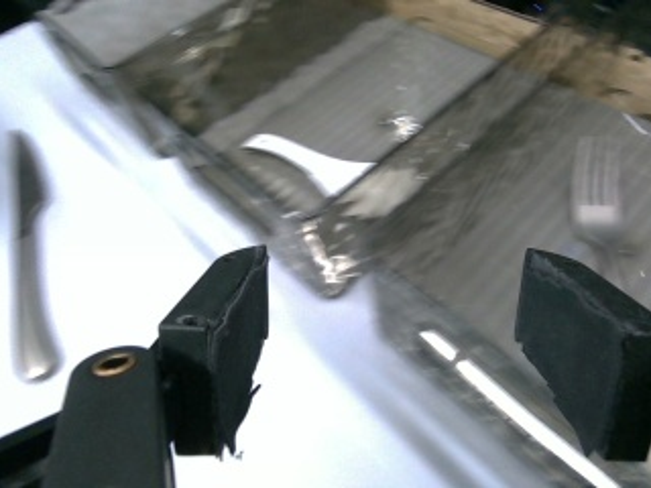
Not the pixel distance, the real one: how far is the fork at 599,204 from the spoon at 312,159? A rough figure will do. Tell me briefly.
Just about 179 millimetres.
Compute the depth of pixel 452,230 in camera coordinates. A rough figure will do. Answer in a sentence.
That's 243 millimetres.
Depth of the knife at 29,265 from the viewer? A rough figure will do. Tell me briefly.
Approximately 295 millimetres.
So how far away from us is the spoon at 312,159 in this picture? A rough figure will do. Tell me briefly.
Approximately 295 millimetres.
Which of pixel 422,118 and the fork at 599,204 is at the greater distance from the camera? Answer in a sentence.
Pixel 422,118, it's more distant.
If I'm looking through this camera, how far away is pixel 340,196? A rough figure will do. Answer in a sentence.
The camera is 187 millimetres from pixel 340,196.
